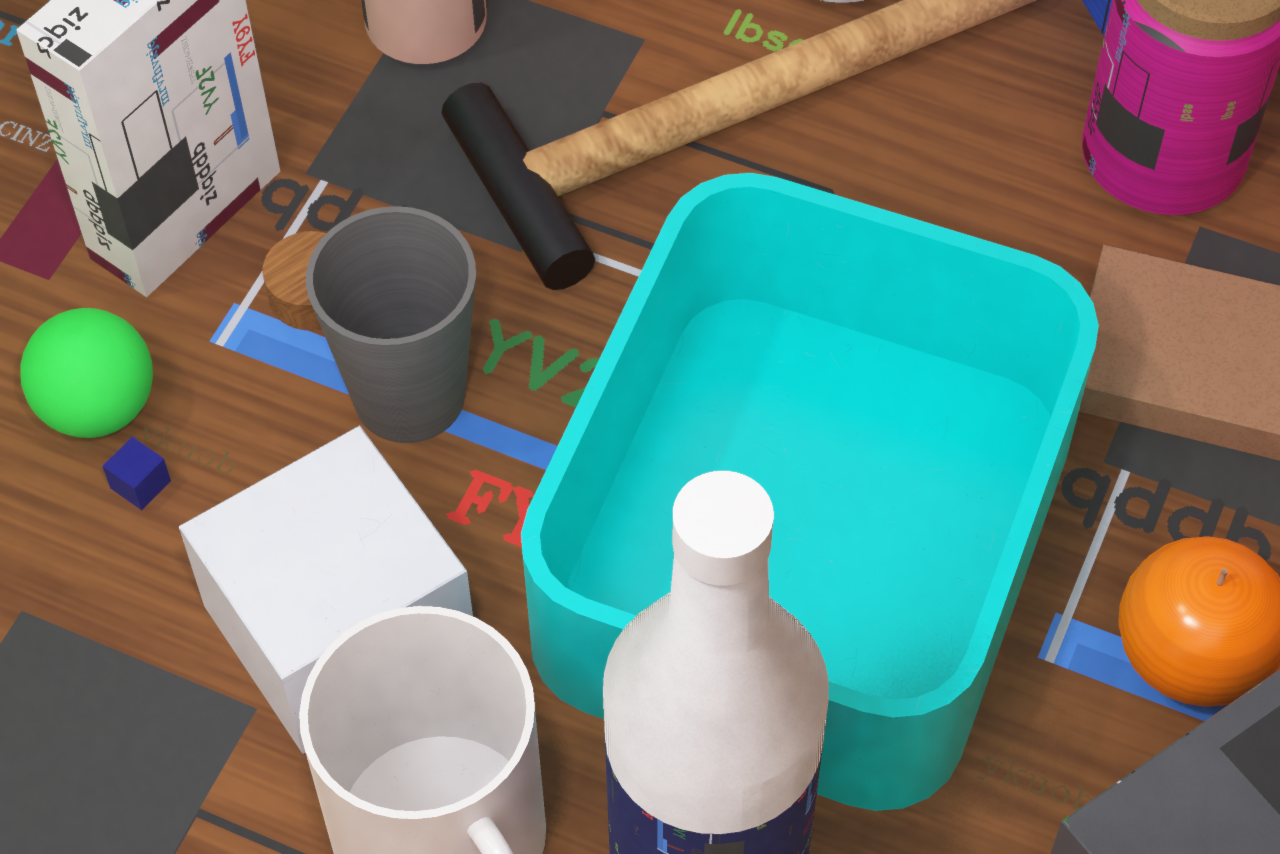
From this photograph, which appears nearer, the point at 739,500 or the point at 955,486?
the point at 739,500

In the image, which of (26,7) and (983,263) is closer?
(983,263)

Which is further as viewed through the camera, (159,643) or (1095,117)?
(1095,117)

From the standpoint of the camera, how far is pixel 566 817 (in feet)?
3.379

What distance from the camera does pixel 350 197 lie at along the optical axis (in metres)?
1.199

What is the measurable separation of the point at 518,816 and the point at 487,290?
30.0 centimetres

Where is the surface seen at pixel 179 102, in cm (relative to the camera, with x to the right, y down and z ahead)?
(-20.0, -14.1, 110.4)

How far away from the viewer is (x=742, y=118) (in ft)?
3.965

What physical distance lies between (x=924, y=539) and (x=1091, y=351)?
11.3 cm

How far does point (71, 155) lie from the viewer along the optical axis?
110.3 centimetres

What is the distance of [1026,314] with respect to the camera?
1093 mm

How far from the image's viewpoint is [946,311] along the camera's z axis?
3.655 ft

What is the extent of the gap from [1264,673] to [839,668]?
172 millimetres

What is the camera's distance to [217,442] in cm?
112.7

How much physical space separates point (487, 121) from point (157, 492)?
234 mm

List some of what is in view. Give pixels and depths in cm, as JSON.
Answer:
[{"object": "bottle", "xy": [715, 694], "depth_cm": 81.1}, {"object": "ball", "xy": [86, 372], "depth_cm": 108.5}]

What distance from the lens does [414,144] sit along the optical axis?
1215 millimetres

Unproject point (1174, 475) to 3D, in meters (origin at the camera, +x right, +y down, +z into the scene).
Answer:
(0.234, 0.021, 1.114)
